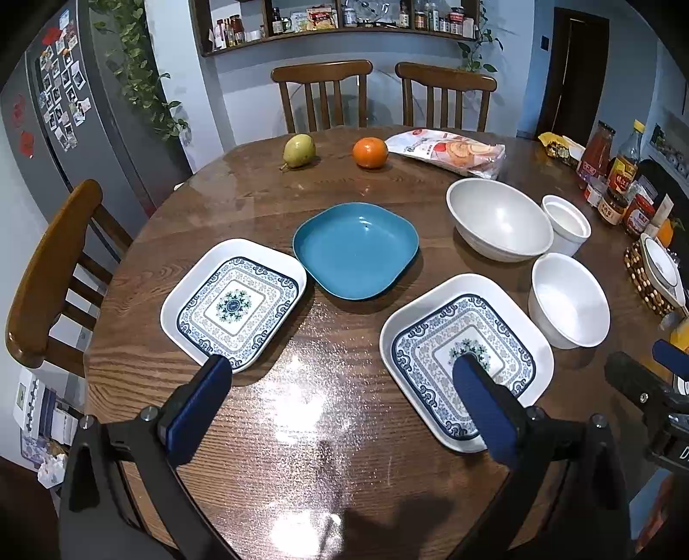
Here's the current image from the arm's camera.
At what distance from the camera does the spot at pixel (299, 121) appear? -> Maybe 1.187 m.
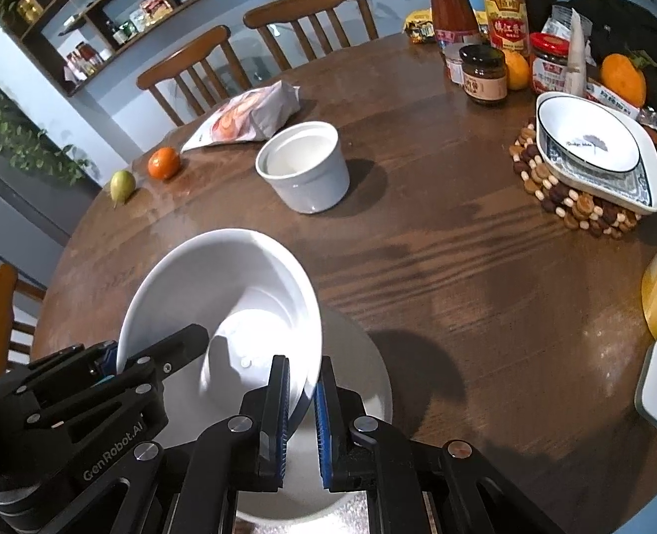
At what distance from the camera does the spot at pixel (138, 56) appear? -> Maybe 0.954 m.
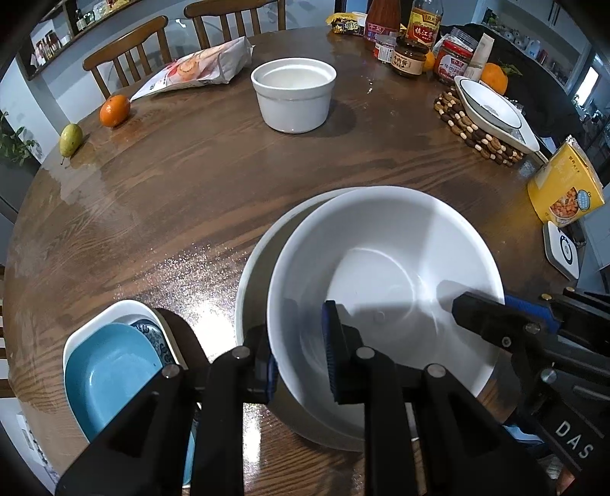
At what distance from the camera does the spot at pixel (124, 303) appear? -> Maybe 0.131 m.
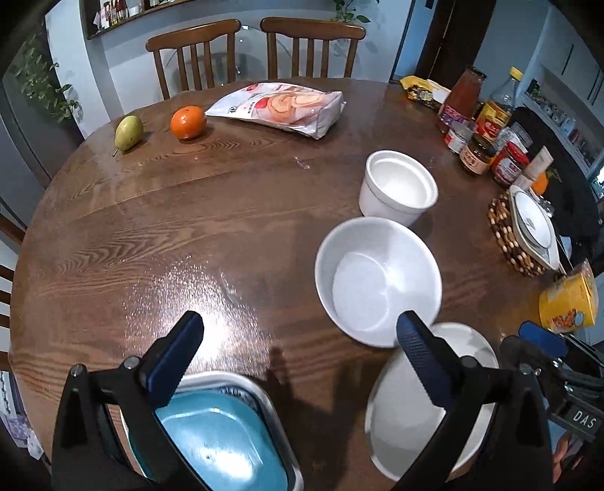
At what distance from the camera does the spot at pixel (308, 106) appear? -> Maybe 0.289 m.
